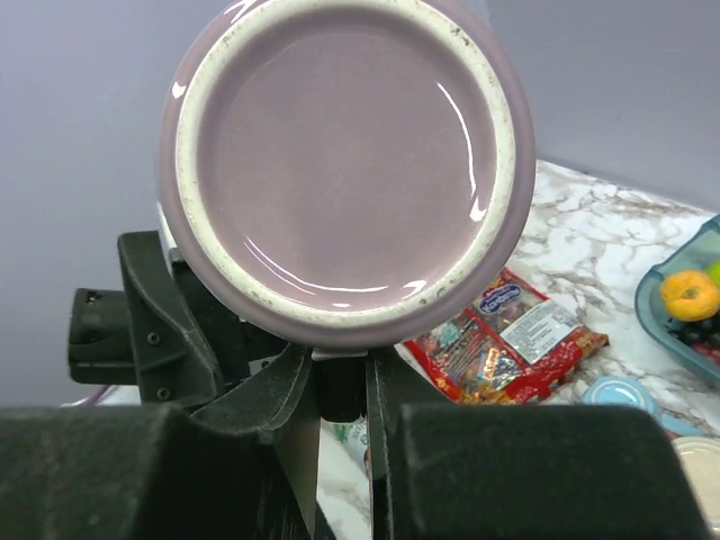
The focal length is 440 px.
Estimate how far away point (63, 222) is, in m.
0.55
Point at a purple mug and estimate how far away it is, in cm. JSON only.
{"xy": [345, 162], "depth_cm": 9.7}
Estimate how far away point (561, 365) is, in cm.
56.6
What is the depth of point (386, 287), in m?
0.10
